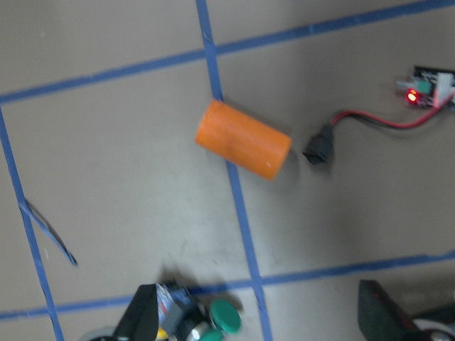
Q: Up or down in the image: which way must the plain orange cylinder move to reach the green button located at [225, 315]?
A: down
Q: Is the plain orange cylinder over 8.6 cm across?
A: no
